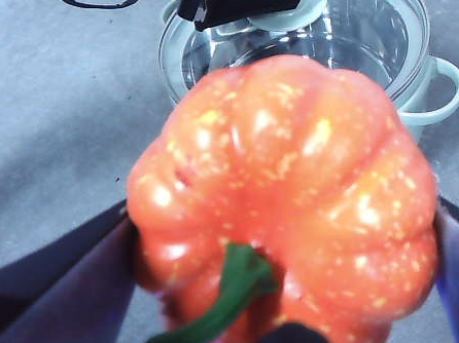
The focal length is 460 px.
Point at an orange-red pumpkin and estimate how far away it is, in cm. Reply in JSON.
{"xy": [283, 210], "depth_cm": 9.3}
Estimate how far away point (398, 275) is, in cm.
9.0
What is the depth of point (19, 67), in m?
0.65
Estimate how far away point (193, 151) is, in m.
0.09
